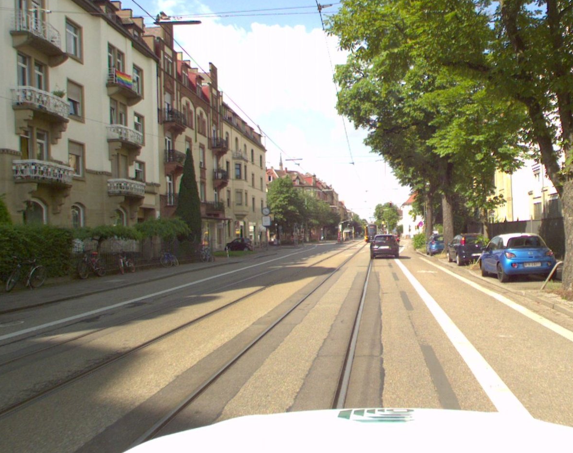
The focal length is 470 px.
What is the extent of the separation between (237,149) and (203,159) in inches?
480

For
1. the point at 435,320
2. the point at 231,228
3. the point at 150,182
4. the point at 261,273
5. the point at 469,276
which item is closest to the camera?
the point at 435,320

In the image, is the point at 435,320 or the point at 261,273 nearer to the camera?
the point at 435,320

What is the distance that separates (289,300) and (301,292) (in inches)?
69.2

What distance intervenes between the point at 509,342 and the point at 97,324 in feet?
24.3

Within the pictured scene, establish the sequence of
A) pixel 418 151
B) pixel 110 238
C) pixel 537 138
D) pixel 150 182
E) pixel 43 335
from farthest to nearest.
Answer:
pixel 150 182, pixel 418 151, pixel 110 238, pixel 537 138, pixel 43 335

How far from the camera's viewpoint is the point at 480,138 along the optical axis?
16644mm

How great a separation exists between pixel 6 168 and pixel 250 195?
4343cm

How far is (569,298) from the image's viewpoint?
347 inches

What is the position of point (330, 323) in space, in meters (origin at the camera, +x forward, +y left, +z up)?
(8.07, -0.81, -1.65)

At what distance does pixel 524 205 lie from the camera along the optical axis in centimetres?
4763

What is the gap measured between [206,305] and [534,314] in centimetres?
709

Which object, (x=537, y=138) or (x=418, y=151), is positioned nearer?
(x=537, y=138)

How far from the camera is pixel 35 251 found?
56.6 feet

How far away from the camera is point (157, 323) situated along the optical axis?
914 cm

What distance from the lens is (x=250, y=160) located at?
67.7 m

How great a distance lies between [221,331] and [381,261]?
19.3m

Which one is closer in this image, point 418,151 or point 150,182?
point 418,151

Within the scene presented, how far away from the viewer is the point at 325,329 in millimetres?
7504

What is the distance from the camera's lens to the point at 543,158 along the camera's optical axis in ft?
33.2

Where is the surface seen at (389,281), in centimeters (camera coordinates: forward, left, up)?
(1457, -335, -174)

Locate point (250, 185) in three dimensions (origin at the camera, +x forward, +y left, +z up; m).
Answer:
(67.40, 4.37, 5.55)

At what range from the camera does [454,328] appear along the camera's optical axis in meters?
7.10
